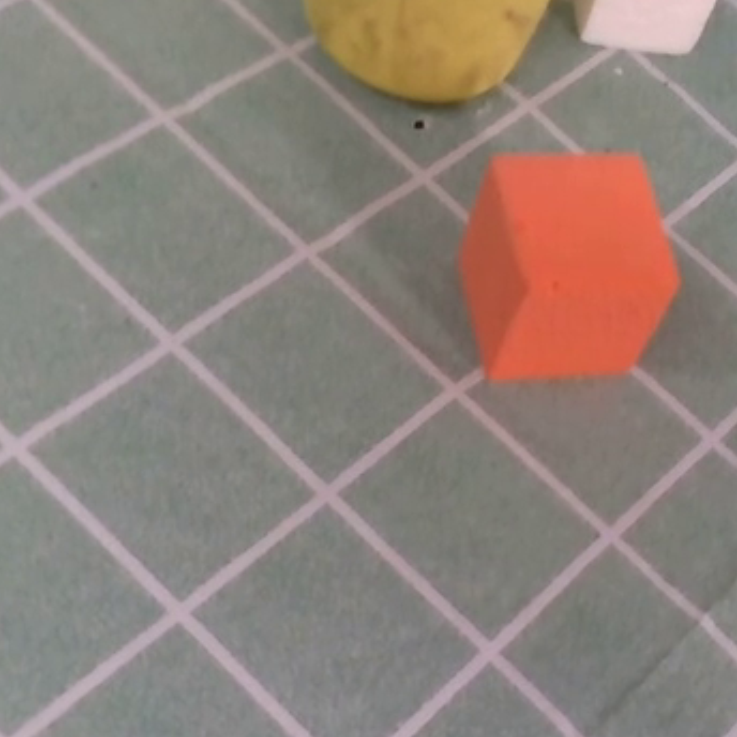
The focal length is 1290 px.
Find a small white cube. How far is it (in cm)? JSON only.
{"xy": [630, 9], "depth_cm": 34.6}
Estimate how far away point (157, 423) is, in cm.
27.1
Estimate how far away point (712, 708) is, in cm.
27.3
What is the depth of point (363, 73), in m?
0.322
